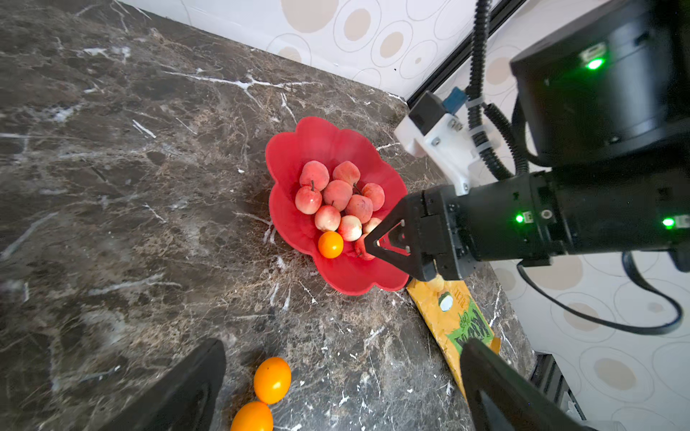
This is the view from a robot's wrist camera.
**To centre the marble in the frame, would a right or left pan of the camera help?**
left

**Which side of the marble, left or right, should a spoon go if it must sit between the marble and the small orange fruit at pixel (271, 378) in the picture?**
right

